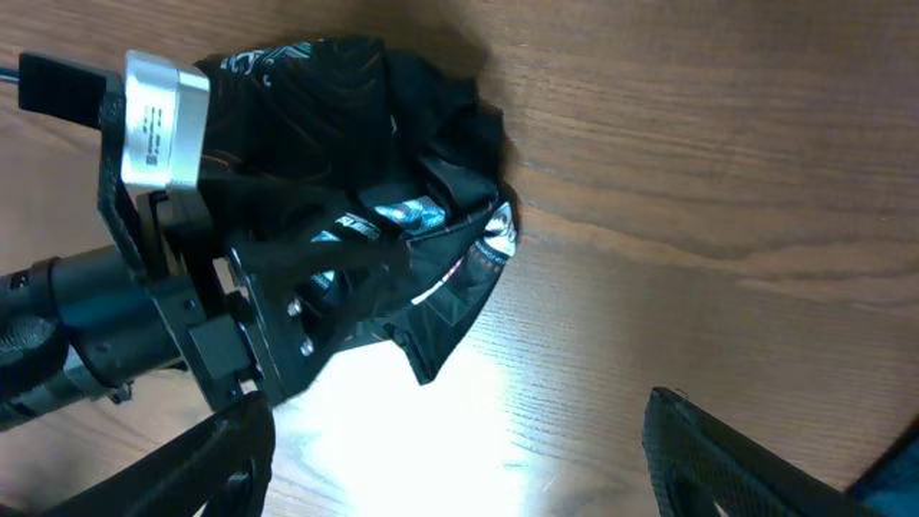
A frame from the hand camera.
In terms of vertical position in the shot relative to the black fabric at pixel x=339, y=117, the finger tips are further down.
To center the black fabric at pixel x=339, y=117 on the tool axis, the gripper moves 3 inches left and 1 inch up.
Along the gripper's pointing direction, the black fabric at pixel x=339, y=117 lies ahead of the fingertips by 9 inches.
